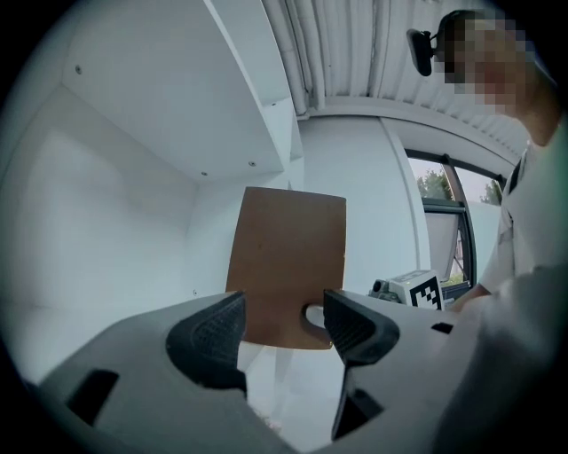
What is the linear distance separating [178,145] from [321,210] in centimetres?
27.0

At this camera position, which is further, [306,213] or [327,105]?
[327,105]

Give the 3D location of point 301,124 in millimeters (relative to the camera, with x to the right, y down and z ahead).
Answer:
(166, -1011, 1133)

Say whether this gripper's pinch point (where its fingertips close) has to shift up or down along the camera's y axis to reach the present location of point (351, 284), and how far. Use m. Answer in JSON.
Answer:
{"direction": "down", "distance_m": 0.293}

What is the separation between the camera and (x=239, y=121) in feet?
0.484

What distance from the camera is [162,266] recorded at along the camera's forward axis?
0.217 meters

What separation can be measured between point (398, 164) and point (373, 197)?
42.3cm

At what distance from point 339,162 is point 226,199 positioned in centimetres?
95.7

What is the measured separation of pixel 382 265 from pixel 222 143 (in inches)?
37.25

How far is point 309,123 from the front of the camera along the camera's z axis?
1.114m

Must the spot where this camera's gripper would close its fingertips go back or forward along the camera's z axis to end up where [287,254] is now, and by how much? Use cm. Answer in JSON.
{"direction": "forward", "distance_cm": 7.5}

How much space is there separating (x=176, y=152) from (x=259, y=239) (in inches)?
9.05

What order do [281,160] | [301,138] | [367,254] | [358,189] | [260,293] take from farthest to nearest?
[301,138], [358,189], [367,254], [281,160], [260,293]

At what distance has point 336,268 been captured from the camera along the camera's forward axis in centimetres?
18.1

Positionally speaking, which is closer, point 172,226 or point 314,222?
point 314,222

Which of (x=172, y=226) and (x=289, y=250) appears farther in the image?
(x=172, y=226)

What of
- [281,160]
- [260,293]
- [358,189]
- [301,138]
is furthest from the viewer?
[301,138]

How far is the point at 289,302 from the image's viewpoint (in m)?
0.171

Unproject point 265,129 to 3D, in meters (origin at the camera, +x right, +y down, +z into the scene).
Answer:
(-0.026, -0.137, 0.162)

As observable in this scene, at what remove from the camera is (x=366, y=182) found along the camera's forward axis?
0.845 m

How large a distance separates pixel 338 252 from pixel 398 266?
82.5 centimetres

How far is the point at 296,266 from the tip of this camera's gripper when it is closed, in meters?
0.072

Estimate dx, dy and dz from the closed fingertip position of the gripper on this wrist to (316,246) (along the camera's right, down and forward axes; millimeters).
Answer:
(37, -25, 76)

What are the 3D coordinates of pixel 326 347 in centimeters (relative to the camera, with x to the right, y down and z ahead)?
(6.0, 17.3, 14.9)

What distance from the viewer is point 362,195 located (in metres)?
0.829

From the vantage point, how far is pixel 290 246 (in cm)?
18.7

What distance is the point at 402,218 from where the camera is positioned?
729 millimetres
